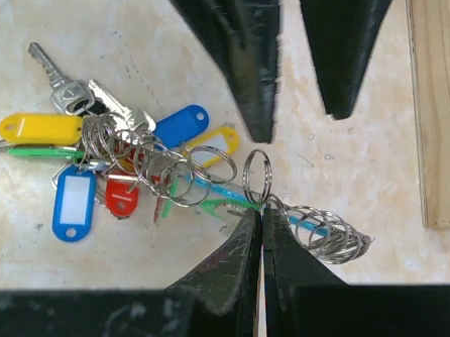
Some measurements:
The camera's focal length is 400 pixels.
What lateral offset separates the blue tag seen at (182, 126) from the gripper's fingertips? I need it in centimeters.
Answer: Left: 6.3 cm.
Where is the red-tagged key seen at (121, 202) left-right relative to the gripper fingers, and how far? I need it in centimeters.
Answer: Left: 9.8 cm.
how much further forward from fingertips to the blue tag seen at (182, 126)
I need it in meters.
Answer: About 0.124 m.
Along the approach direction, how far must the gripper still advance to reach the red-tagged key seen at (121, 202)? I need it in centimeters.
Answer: About 6.8 cm.
